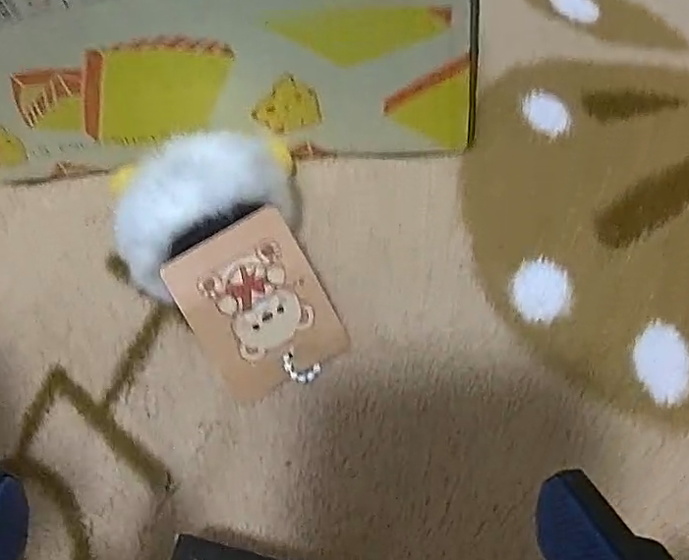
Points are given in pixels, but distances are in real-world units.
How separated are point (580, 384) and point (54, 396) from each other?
175mm

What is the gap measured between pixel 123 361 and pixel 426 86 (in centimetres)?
13.8

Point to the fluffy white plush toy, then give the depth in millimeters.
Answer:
(201, 204), 176 millimeters

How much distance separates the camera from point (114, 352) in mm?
199

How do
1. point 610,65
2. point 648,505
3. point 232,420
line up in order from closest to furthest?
point 648,505 < point 232,420 < point 610,65

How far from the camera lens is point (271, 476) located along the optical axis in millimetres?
172

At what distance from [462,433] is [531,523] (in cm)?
3.4

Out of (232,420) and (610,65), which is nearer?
(232,420)

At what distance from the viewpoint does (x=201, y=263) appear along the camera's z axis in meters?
0.176

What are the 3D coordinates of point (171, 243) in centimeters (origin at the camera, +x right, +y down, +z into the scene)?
(-5.2, -1.1, 18.0)

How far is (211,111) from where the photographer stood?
0.677 feet

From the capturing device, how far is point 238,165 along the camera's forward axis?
179mm

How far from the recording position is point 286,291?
181 mm

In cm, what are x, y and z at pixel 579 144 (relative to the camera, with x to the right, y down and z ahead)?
(9.1, -5.2, 21.7)

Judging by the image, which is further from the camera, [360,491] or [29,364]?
[29,364]

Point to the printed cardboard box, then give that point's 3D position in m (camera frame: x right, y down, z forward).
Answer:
(187, 42), at (-0.048, -0.075, 0.177)

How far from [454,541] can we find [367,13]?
15.2 cm

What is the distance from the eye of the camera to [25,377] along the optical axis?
19.8 cm

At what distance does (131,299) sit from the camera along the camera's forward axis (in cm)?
20.9
